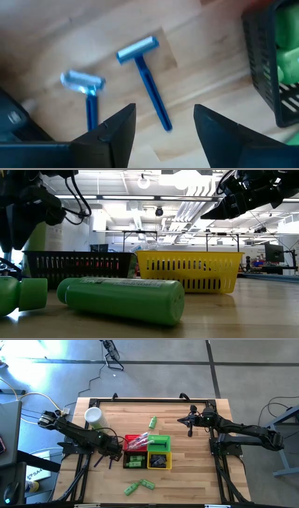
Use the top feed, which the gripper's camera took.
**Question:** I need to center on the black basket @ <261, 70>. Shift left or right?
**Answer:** right

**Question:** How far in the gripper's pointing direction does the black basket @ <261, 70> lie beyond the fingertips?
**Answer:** It's 4.1 centimetres.

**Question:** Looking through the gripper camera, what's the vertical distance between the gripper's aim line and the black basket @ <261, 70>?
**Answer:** Go 2.1 centimetres up.

